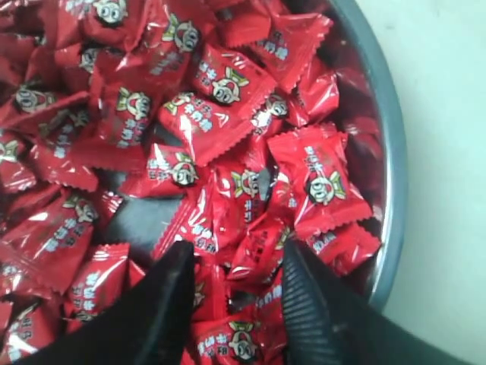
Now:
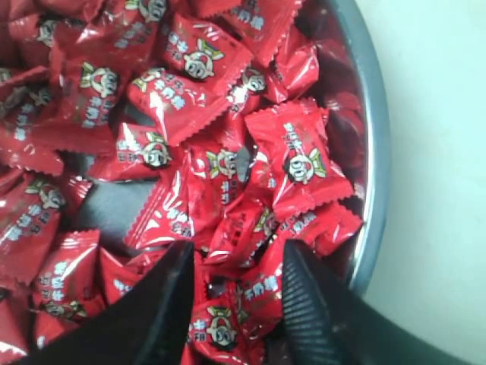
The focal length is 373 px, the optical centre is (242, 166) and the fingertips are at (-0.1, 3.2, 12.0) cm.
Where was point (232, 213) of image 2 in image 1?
[255, 230]
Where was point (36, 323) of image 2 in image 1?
[66, 331]
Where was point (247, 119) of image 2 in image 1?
[270, 141]
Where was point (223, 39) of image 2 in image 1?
[249, 67]
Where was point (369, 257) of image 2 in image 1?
[387, 276]
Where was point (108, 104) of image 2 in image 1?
[141, 126]
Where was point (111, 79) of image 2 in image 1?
[145, 103]
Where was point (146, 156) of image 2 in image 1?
[175, 175]
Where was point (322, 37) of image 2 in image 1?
[342, 66]
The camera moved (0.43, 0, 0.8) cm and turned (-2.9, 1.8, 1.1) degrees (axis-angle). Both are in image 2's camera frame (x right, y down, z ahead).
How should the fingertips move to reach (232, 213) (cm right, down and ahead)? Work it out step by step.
Same point in image 1: (255, 230)
Lens distortion: small
Without the rotation = (255, 230) rotated by (2.9, -1.8, -1.1) degrees = (244, 211)
Disparity in x = 244 - 232 = 12 px
Pixels from centre = 244 - 242 = 2 px
Depth = (focal length × move right - pixels from centre × move ahead) / disparity = (373 × 0.43 - 2 × 0.8) / 12 = (160.39 - 1.6) / 12 = 158.79 / 12 = 13.2 cm
Right of the camera = (x - centre x) × depth / focal length = (232 - 242) × 13.2 / 373 = -0.4 cm
Down from the camera = (y - centre y) × depth / focal length = (213 - 166) × 13.2 / 373 = 1.7 cm
From the fingertips = (right, down, depth) - fingertips = (-0.4, 1.7, 13.2) - (-0.1, 3.2, 12.0) = (-0.3, -1.5, 1.2) cm
Between the fingers? no
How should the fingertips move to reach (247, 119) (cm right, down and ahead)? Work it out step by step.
Same point in image 1: (270, 141)
Lens distortion: small
Without the rotation = (270, 141) rotated by (2.9, -1.8, -1.1) degrees = (258, 122)
Disparity in x = 258 - 247 = 11 px
Pixels from centre = 258 - 242 = 16 px
Depth = (focal length × move right - pixels from centre × move ahead) / disparity = (373 × 0.43 - 16 × 0.8) / 11 = (160.39 - 12.8) / 11 = 147.59 / 11 = 13.4 cm
Right of the camera = (x - centre x) × depth / focal length = (247 - 242) × 13.4 / 373 = 0.2 cm
Down from the camera = (y - centre y) × depth / focal length = (119 - 166) × 13.4 / 373 = -1.7 cm
From the fingertips = (right, down, depth) - fingertips = (0.2, -1.7, 13.4) - (-0.1, 3.2, 12.0) = (0.3, -4.9, 1.4) cm
Between the fingers? no
